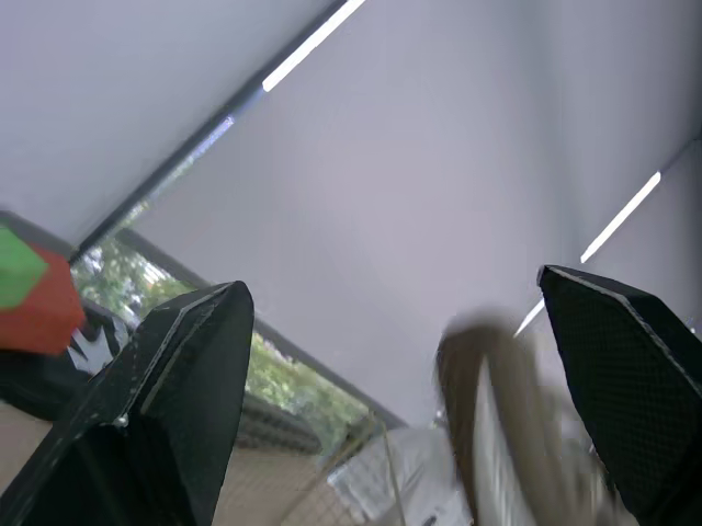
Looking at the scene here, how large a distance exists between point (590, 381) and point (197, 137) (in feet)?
2.320

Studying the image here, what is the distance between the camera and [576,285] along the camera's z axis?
85 millimetres

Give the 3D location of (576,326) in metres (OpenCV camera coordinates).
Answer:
(0.046, 0.013, 0.089)

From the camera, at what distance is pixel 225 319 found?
3.27 inches

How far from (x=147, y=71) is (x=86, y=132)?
0.112 metres

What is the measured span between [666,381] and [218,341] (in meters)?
0.071

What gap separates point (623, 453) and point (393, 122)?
81.7 centimetres

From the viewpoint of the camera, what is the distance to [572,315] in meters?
0.090

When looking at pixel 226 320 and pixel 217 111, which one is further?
pixel 217 111

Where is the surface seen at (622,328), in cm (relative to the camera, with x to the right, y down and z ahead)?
(4.5, 1.1, 7.2)

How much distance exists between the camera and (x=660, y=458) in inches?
2.48

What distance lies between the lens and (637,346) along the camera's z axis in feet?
0.222

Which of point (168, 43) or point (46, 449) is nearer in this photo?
point (46, 449)

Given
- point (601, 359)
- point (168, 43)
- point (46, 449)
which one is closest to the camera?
point (46, 449)

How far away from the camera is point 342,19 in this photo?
2.426 ft

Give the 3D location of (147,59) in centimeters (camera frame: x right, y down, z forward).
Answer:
(-26.6, -26.2, 55.3)

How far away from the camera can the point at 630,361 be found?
6.9 cm

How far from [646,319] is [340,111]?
2.561 feet

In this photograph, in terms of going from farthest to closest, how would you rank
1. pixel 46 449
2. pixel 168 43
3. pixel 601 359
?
pixel 168 43 > pixel 601 359 > pixel 46 449

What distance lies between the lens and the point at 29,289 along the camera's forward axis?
343 mm

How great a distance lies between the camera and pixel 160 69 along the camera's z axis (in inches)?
22.73

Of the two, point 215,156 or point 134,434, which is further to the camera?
point 215,156
